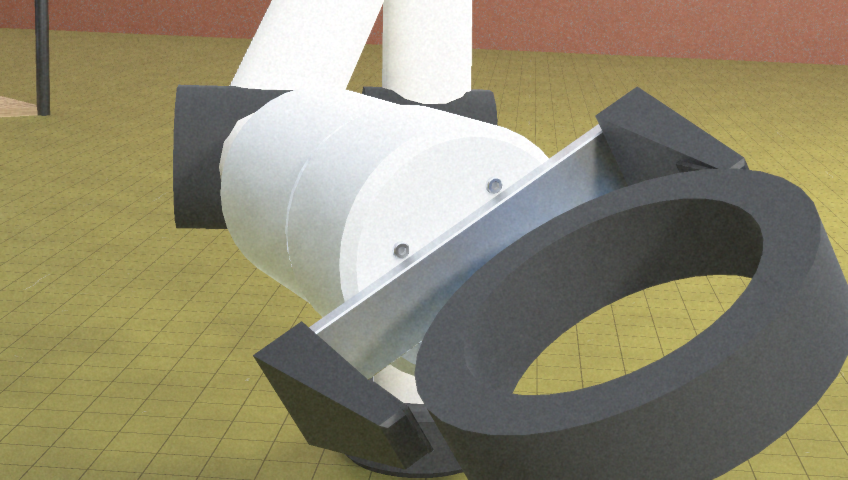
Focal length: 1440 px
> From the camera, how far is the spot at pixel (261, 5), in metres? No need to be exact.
3.5
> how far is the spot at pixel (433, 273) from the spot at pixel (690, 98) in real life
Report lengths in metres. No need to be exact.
2.2
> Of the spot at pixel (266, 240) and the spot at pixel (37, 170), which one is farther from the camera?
spot at pixel (37, 170)
